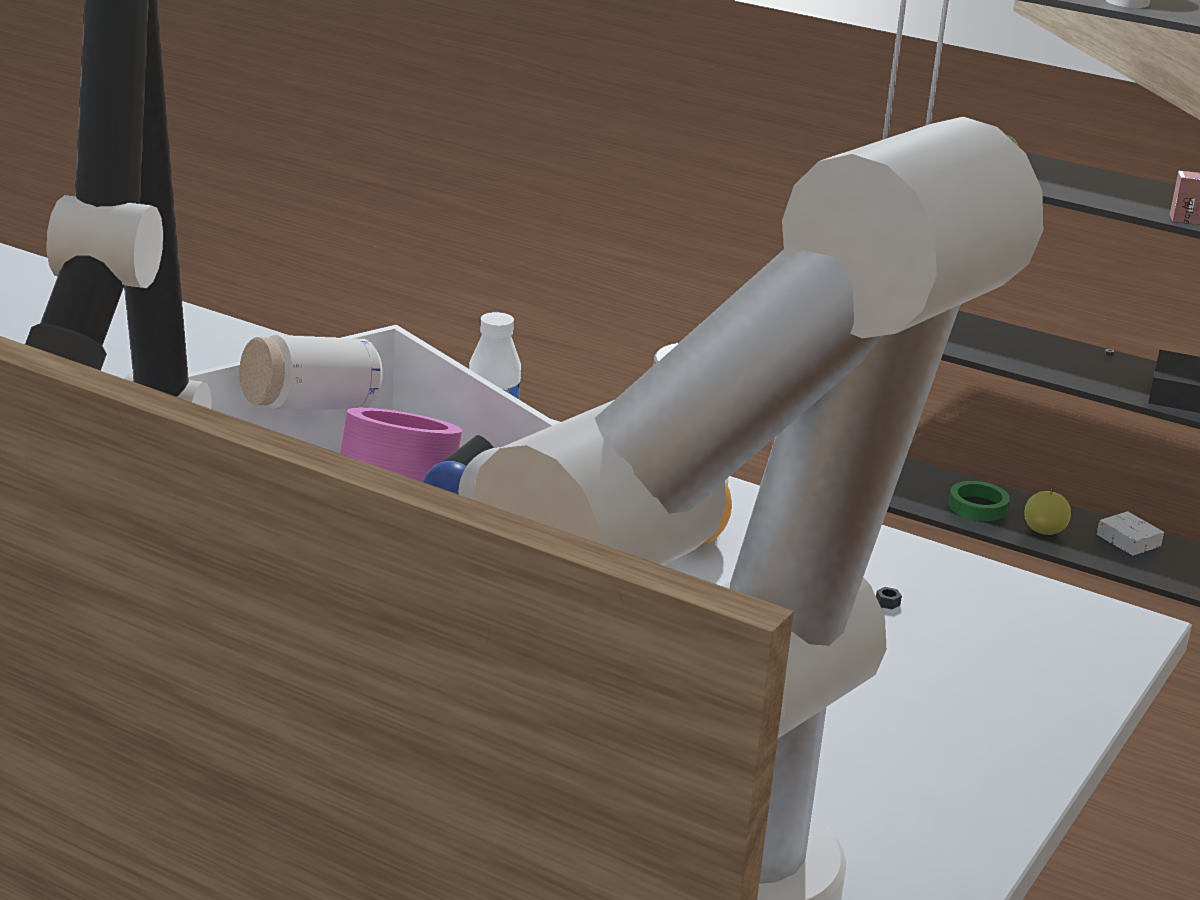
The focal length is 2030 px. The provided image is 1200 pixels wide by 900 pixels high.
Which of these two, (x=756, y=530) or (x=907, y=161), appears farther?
(x=756, y=530)

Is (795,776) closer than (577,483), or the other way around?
(577,483)

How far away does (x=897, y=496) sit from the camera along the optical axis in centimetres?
344.9

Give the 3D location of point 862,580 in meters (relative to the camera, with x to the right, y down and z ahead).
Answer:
(0.168, 0.084, 1.301)

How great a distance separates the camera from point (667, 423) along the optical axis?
1132mm

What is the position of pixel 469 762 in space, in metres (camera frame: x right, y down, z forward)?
(-0.058, 0.139, 0.905)

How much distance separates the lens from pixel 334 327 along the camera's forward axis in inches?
155.99

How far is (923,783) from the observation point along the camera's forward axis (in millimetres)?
1510

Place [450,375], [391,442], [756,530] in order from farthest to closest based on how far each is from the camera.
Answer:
1. [450,375]
2. [391,442]
3. [756,530]

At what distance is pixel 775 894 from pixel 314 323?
2784 millimetres

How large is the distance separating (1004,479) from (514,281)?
3.904ft

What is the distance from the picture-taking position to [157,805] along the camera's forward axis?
103.1 centimetres

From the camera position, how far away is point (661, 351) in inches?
73.22

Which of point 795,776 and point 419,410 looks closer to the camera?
point 795,776

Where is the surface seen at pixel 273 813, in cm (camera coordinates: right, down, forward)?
(-15.9, 17.7, 98.7)

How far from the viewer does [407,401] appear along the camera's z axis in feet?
6.288

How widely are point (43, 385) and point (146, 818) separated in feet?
0.770

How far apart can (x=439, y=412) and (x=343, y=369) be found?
0.116 metres

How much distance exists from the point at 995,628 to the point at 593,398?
81.58 inches

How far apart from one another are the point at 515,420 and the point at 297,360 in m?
0.197

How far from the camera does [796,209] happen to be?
3.652ft

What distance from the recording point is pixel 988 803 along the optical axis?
1493 mm

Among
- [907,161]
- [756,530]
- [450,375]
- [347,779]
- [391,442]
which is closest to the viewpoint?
[347,779]
